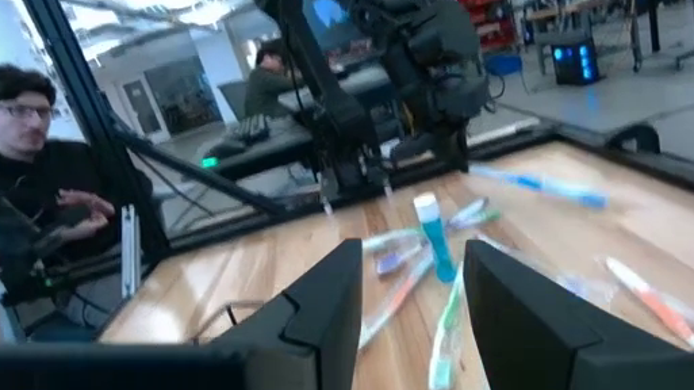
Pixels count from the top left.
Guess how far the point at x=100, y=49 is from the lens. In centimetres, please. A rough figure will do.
433 cm
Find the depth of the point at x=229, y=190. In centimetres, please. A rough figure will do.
76 cm
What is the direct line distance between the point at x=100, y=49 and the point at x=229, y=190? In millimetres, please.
4411 mm
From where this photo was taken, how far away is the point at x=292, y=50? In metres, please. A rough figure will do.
0.73 m
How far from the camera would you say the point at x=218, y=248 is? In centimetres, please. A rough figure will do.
76 cm
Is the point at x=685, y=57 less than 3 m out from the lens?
nope
